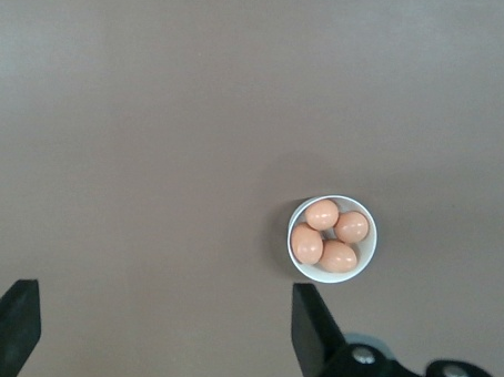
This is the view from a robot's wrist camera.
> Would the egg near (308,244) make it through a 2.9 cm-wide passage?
no
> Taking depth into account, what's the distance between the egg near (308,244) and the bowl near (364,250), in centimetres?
8.0 cm
